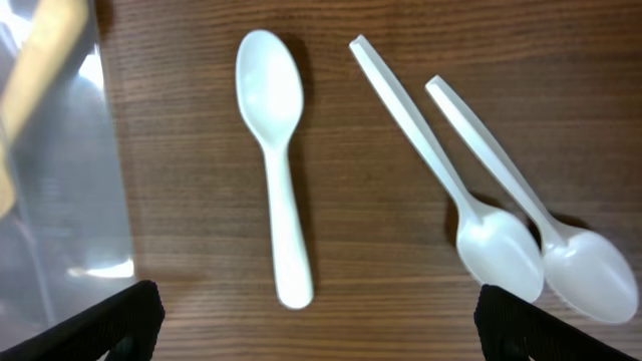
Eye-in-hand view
Image-frame vertical shift to point the gripper at the pale yellow utensil at pixel 61,15:
up
